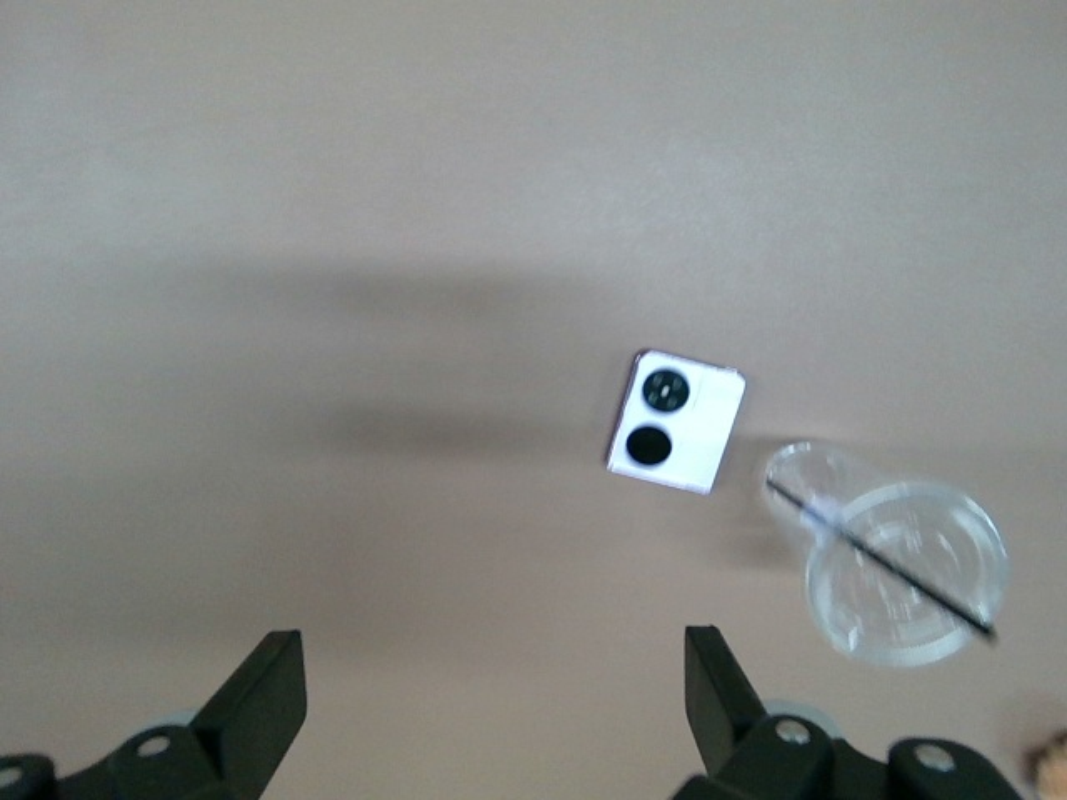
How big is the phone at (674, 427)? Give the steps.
True span ~ 8.7 cm
Opposite edges: (659, 482), (693, 360)
Apparent span = sqrt((693 - 659)**2 + (482 - 360)**2) = 127 px
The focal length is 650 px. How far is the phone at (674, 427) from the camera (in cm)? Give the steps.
Distance from the camera = focal length * true span / apparent span = 650 * 8.7 / 127 = 44.5 cm
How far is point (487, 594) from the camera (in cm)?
48.4
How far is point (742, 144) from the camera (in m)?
0.405
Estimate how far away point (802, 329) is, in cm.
42.9
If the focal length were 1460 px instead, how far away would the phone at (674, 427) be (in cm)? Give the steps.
Distance from the camera = focal length * true span / apparent span = 1460 * 8.7 / 127 = 100.0 cm
